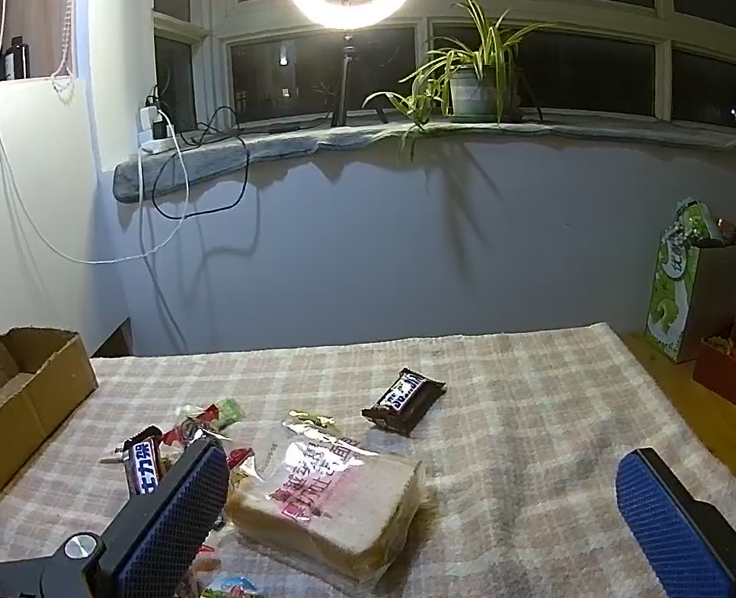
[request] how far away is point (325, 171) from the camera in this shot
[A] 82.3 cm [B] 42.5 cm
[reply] A
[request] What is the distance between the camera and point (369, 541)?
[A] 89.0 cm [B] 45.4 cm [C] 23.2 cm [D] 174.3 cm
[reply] C
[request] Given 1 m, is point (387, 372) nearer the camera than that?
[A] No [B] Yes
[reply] B
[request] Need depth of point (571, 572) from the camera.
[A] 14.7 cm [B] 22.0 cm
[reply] B
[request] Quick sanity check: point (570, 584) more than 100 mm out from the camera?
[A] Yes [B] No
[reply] A
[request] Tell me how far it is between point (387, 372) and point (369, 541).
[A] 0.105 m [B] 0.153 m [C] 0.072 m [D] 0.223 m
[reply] D
